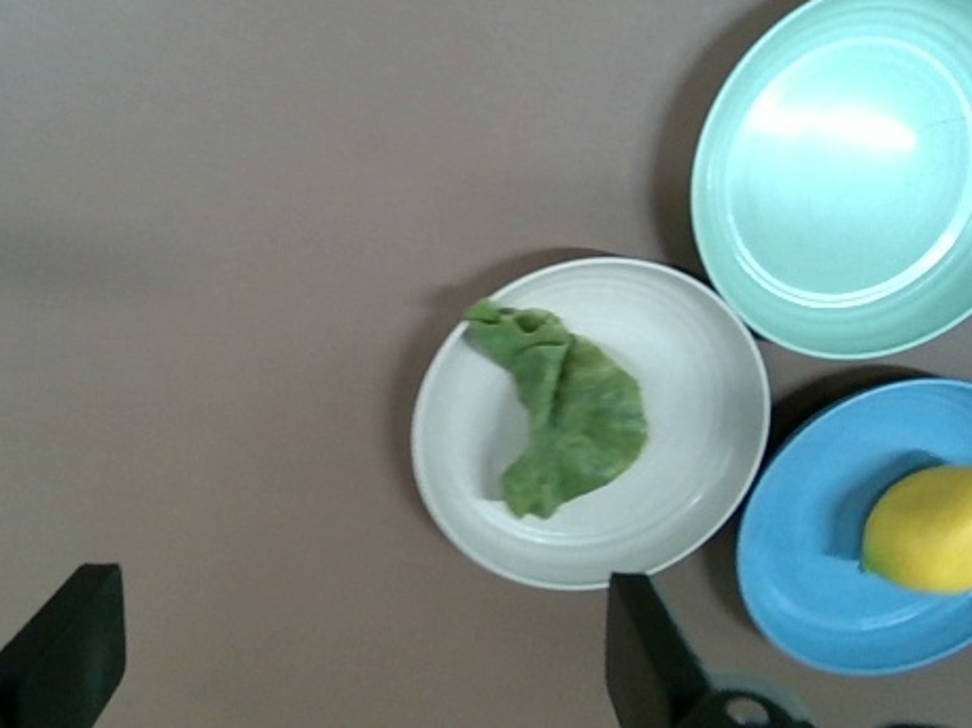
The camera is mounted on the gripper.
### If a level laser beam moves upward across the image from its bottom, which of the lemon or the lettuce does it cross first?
the lemon

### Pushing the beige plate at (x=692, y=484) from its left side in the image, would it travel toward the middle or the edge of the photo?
the edge

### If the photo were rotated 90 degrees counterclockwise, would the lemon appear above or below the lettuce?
above

